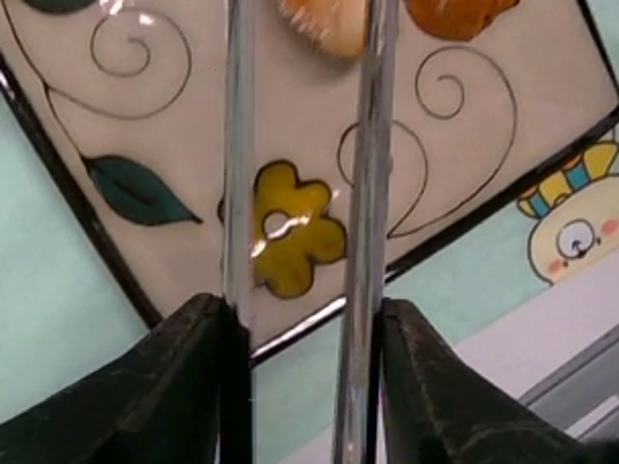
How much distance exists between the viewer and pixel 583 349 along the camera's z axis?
352 mm

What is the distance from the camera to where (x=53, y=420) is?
0.089 meters

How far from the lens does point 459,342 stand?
1.083 ft

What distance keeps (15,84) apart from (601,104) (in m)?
0.226

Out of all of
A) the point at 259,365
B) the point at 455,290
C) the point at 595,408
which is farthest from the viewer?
the point at 595,408

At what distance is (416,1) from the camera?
0.298m

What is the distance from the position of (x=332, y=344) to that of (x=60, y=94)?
0.446ft

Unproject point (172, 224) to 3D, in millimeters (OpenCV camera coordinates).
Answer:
(-47, -2, 274)

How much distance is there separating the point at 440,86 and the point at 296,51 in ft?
0.197

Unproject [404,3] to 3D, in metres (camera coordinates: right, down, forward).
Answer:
(0.036, -0.087, 0.302)

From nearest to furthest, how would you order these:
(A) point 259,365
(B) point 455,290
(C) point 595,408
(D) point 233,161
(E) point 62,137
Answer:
(E) point 62,137
(D) point 233,161
(A) point 259,365
(B) point 455,290
(C) point 595,408

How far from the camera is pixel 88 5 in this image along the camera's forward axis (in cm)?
26.4

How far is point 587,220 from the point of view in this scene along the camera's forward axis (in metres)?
0.348

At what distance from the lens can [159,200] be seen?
0.273 metres

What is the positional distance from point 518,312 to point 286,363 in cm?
10.5

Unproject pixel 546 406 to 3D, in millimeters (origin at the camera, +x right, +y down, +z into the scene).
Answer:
(104, 76, 348)

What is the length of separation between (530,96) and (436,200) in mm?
60

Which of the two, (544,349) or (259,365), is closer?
(259,365)

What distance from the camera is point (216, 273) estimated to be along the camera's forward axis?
0.281m

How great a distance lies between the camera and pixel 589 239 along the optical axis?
0.349 metres

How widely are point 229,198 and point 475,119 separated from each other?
105 millimetres

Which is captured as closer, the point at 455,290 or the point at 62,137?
the point at 62,137

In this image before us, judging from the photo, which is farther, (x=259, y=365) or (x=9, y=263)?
(x=259, y=365)
